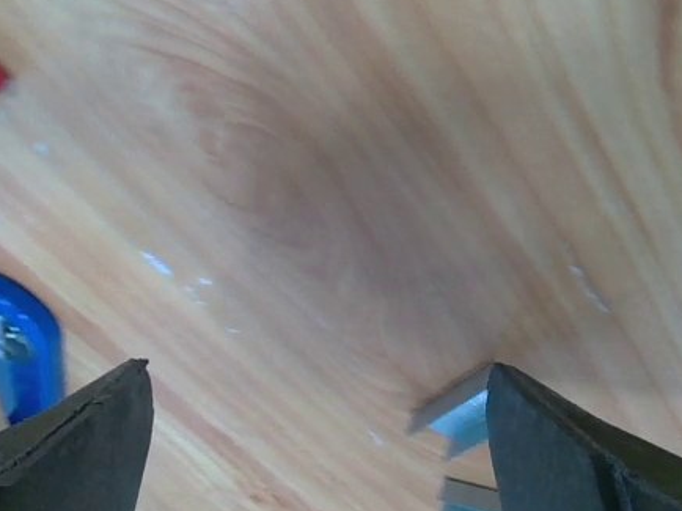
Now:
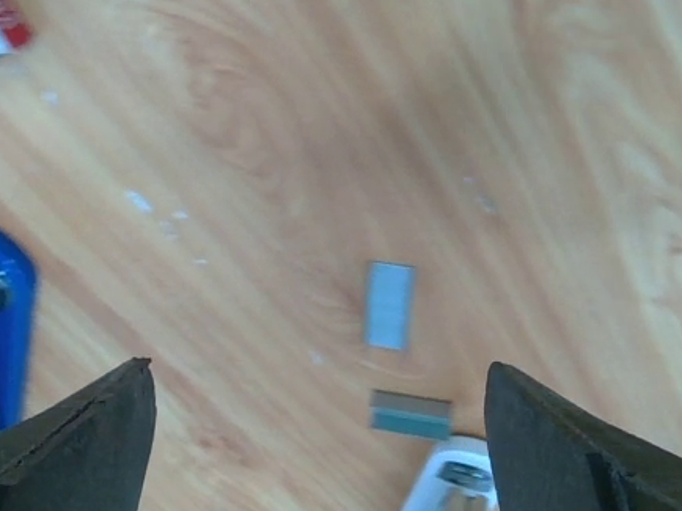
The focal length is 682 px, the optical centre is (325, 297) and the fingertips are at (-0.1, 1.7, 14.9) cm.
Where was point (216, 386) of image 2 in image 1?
[263, 450]
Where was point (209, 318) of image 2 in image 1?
[250, 386]
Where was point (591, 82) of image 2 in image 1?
out of view
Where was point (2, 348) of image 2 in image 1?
[32, 400]
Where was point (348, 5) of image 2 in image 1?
[399, 39]
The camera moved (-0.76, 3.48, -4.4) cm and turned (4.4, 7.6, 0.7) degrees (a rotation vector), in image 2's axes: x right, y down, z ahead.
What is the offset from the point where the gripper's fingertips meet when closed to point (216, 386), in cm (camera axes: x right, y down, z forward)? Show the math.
Match in image 1: (263, 450)
Lens distortion: small
Without the rotation = (263, 450) rotated by (-4.4, -7.6, -0.7) degrees = (170, 511)
Disparity in y = 511 - 386 = 125 px
Pixels from centre = 511 - 297 = 214 px
Depth = (focal length * move down - pixels from centre * move ahead) / disparity = (682 * 3.48 - 214 * (-4.4)) / 125 = (2373.36 - (-941.6)) / 125 = 3314.96 / 125 = 26.5 cm
Right of the camera = (x - centre x) * depth / focal length = (216 - 325) * 26.5 / 682 = -4.2 cm
Down from the camera = (y - centre y) * depth / focal length = (386 - 297) * 26.5 / 682 = 3.5 cm
Offset = (right, down, depth) - fingertips = (-4.2, 3.5, 26.5) - (-0.1, 1.7, 14.9) = (-4.1, 1.8, 11.6) cm
Is that point where the fingertips would close? no
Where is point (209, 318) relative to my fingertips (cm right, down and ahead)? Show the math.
Match in image 1: (250, 386)
Lens distortion: small
Without the rotation = (250, 386) rotated by (-4.4, -7.6, -0.7) degrees = (156, 444)
Disparity in y = 444 - 318 = 126 px
Pixels from centre = 444 - 297 = 147 px
Depth = (focal length * move down - pixels from centre * move ahead) / disparity = (682 * 3.48 - 147 * (-4.4)) / 126 = (2373.36 - (-646.8)) / 126 = 3020.16 / 126 = 24.0 cm
Right of the camera = (x - centre x) * depth / focal length = (209 - 325) * 24.0 / 682 = -4.1 cm
Down from the camera = (y - centre y) * depth / focal length = (318 - 297) * 24.0 / 682 = 0.7 cm
Offset = (right, down, depth) - fingertips = (-4.1, 0.7, 24.0) - (-0.1, 1.7, 14.9) = (-4.0, -1.0, 9.1) cm
Is that point where the fingertips would close? no
